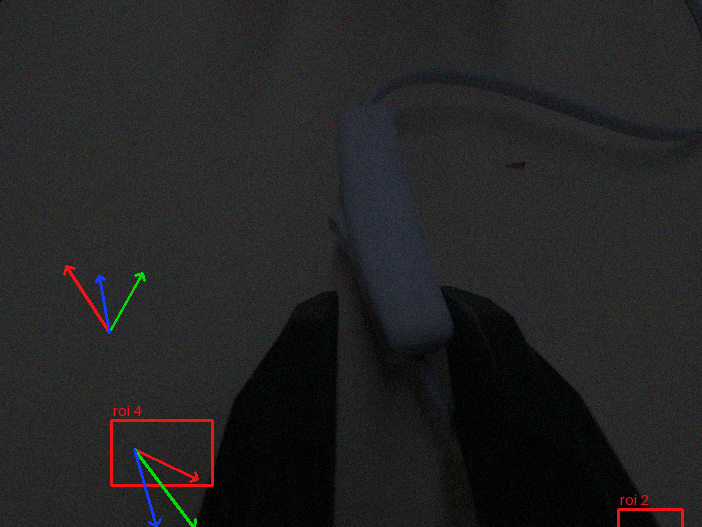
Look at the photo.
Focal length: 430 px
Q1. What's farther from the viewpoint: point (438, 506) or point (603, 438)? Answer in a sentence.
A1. It would be point (438, 506).

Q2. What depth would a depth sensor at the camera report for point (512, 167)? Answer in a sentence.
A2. I'd estimate 0.126 m.

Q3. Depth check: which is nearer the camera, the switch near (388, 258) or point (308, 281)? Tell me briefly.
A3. Looks like the switch near (388, 258).

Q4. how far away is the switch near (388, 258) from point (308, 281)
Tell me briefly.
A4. 0.029 m or so.

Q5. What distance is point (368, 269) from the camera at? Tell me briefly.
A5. Roughly 0.086 m from the viewpoint.

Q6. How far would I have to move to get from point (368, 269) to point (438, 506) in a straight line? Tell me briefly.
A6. Around 0.051 m.

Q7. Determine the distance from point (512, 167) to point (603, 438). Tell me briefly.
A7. Looks like 0.084 m.

